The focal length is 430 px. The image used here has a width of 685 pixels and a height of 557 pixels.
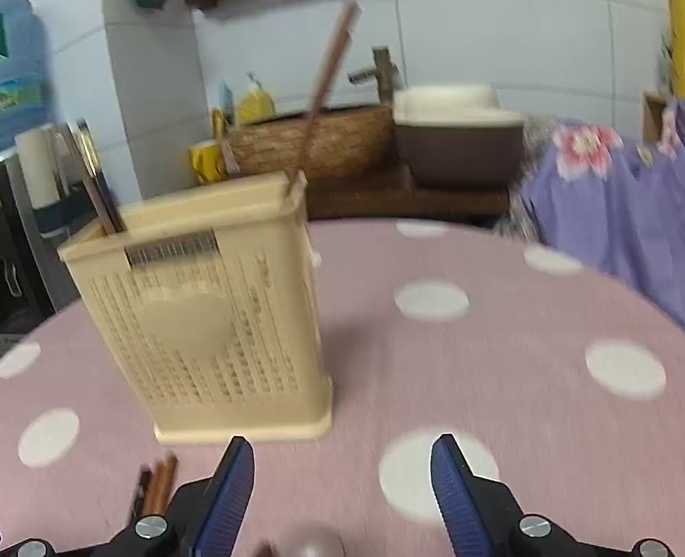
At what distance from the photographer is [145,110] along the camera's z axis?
0.913 m

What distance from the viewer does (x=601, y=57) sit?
0.897 metres

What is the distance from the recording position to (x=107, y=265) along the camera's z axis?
0.207 meters

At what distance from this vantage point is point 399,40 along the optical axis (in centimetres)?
101.3

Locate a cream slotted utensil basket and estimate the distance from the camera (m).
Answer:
[210, 318], 0.222 m

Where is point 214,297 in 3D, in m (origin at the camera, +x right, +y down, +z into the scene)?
(-0.067, 0.009, 0.216)

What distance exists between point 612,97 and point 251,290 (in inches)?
47.35

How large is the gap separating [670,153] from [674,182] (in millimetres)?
170

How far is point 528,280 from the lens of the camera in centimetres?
41.7

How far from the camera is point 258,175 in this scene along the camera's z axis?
0.847 metres

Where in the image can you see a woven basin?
(321, 141)

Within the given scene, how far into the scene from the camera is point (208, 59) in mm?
1120

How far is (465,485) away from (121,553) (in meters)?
0.076

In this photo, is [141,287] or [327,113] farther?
[327,113]

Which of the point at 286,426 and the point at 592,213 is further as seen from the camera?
the point at 592,213

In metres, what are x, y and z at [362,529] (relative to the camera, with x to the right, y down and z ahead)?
(0.011, 0.134, 0.199)

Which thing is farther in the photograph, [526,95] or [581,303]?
[526,95]

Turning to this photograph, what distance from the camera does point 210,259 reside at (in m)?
0.206

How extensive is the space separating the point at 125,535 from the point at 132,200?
3.309 ft
